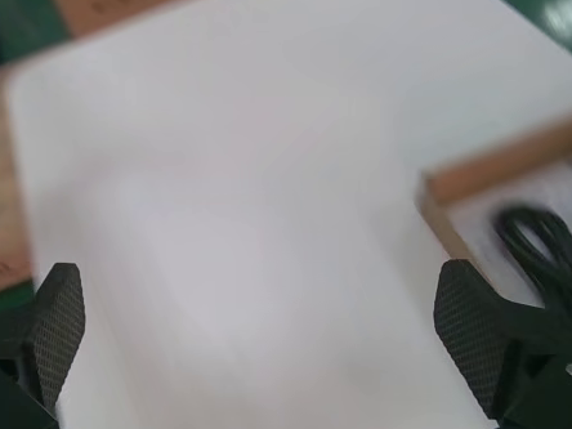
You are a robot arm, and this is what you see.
The distance from the camera to the surface at (89, 313) exceeds that to the surface at (476, 409) by 9.4cm.
From the lens, the surface at (103, 104) is about 65.2cm away.
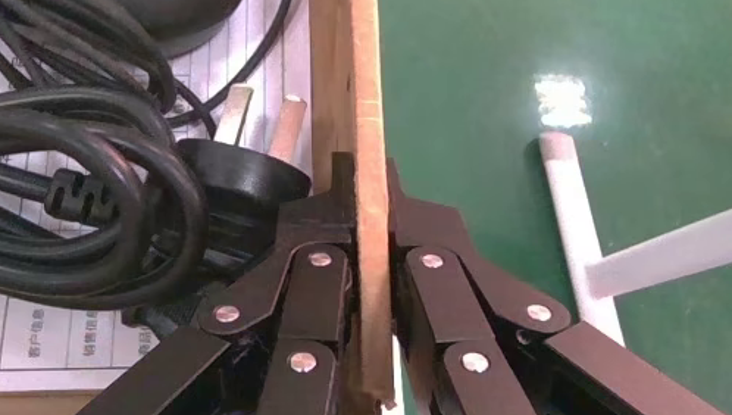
The distance from the camera to the surface at (368, 116) exceeds that to the surface at (526, 333) by 3.1cm.
From the lens, the surface at (268, 93) is about 21.7cm away.
